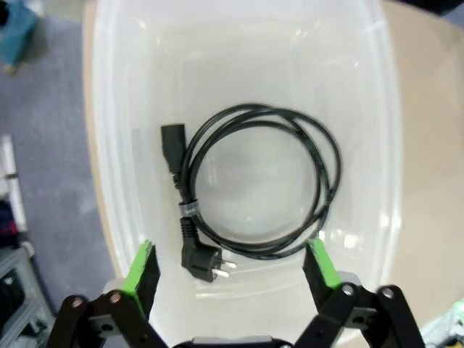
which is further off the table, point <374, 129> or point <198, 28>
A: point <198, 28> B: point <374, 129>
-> B
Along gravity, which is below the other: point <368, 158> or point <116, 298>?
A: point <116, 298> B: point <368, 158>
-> B
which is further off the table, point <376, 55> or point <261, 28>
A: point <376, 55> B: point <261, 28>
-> A
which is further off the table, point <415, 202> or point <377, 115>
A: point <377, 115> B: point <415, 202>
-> A
